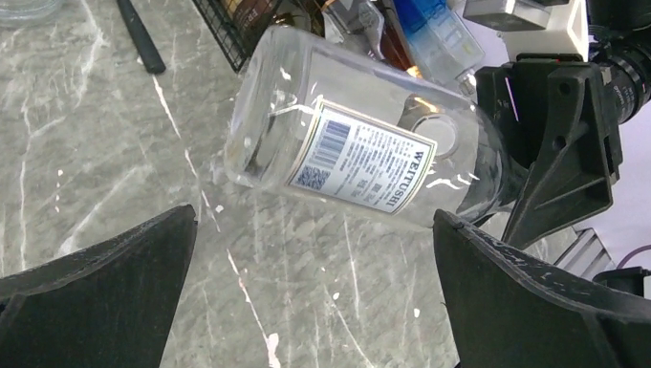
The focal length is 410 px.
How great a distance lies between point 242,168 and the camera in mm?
206

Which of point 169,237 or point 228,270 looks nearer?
point 169,237

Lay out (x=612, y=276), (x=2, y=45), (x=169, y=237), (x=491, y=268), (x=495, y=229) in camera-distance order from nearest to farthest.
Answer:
(x=491, y=268) < (x=169, y=237) < (x=2, y=45) < (x=612, y=276) < (x=495, y=229)

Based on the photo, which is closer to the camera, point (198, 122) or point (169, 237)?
point (169, 237)

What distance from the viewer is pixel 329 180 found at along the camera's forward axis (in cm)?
20.4

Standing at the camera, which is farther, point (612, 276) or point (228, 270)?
point (612, 276)

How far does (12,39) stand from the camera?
33.4cm

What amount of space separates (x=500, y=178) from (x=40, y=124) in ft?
1.12

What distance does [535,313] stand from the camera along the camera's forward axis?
0.08m

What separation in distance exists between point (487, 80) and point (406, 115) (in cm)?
12.1

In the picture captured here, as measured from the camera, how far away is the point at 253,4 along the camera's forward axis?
0.40m

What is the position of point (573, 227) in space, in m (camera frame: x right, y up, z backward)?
(0.451, -0.080, -0.745)

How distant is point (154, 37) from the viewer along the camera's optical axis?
1.333 ft

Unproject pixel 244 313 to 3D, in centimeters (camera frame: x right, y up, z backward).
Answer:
(-6.9, -11.1, -35.7)

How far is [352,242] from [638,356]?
0.40 m

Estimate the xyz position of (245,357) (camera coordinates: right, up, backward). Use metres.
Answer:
(-0.066, -0.143, -0.345)

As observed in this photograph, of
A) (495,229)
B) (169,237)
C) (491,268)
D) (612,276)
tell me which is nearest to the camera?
(491,268)

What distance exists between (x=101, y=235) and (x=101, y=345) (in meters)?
0.26

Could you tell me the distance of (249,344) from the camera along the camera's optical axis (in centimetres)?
35.0

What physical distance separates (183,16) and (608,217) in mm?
765

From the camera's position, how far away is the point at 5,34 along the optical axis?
0.33 meters

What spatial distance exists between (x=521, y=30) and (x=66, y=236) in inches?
13.87

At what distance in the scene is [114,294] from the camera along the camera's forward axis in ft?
0.31
